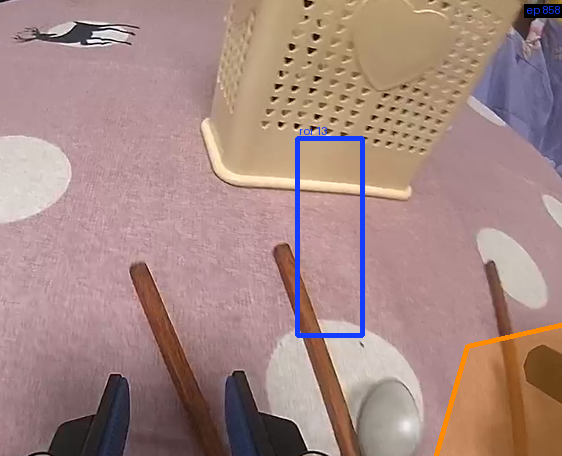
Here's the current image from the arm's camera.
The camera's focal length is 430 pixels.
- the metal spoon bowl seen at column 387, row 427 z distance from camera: 139 millimetres.
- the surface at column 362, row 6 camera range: 164 millimetres.
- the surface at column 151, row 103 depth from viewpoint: 259 millimetres.
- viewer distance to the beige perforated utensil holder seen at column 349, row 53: 182 millimetres.
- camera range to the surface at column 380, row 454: 136 millimetres.
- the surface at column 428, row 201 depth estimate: 283 millimetres.
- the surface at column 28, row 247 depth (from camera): 154 millimetres.
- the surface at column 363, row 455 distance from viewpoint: 137 millimetres.
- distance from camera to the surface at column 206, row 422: 131 millimetres.
